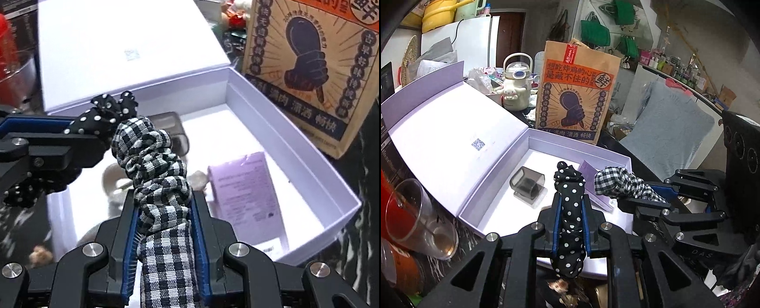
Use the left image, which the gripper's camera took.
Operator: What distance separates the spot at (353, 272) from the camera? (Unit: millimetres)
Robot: 192 mm
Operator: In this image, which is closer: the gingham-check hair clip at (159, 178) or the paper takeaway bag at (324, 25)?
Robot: the gingham-check hair clip
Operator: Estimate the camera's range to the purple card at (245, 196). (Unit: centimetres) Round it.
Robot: 21 cm
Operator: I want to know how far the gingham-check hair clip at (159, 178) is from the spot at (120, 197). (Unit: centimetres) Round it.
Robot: 12 cm
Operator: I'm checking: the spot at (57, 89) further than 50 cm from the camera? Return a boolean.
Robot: false
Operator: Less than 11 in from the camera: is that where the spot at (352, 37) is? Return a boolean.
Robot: true
